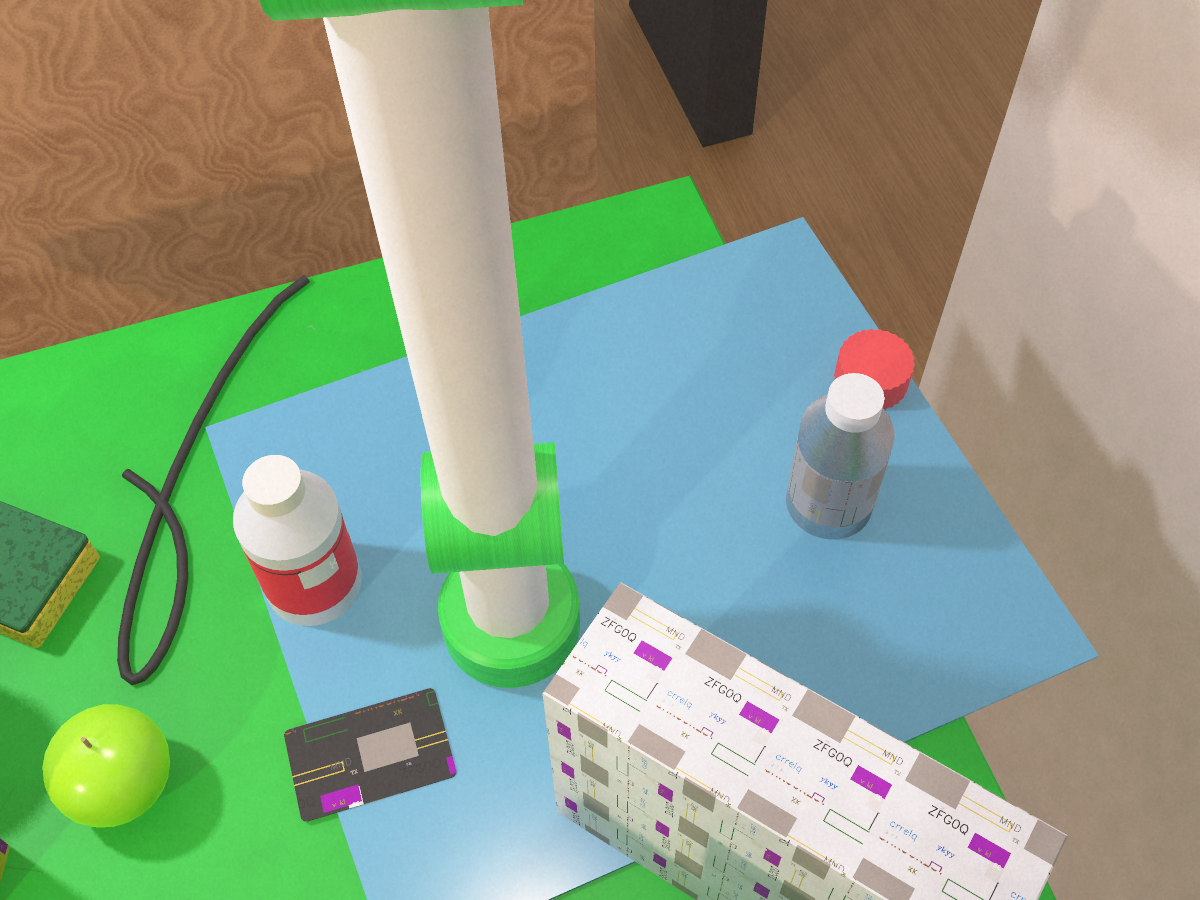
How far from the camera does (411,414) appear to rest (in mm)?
893

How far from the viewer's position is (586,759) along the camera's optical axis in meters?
0.652

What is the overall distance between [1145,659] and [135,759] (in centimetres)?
77.6

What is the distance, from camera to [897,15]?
2433mm

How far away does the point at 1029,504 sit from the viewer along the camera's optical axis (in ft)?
4.054

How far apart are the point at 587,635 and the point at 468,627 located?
0.164 metres

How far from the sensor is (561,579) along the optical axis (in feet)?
2.596

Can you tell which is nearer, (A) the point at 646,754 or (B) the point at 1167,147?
(A) the point at 646,754

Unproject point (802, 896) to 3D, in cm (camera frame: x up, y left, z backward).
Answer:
(-19.7, -8.9, -62.4)

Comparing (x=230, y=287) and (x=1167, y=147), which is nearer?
(x=1167, y=147)

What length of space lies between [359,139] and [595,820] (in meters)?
0.418

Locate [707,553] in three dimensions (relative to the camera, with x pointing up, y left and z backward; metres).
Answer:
(-0.061, -0.064, -0.838)

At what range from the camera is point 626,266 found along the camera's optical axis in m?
0.957

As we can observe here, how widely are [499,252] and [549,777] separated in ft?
1.242

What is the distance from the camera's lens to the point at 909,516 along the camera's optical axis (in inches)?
33.46

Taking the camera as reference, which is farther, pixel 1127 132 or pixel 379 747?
pixel 1127 132

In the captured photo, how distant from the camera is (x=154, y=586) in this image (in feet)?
2.737
